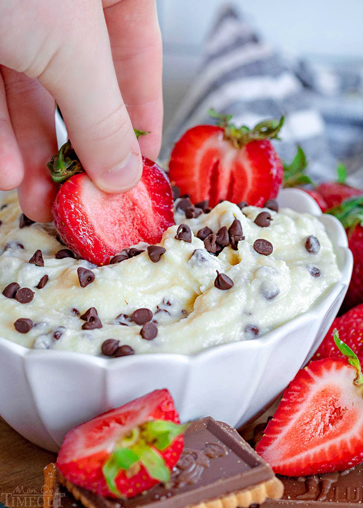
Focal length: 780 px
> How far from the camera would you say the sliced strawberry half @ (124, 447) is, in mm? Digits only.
196
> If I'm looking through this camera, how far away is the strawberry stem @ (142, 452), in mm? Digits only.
196
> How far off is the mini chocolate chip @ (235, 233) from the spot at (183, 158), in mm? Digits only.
68
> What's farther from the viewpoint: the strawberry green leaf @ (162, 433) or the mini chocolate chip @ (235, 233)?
mini chocolate chip
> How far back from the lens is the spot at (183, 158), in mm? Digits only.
316
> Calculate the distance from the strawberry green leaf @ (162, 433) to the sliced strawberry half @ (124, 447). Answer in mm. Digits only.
10
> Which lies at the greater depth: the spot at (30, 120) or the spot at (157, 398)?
spot at (30, 120)
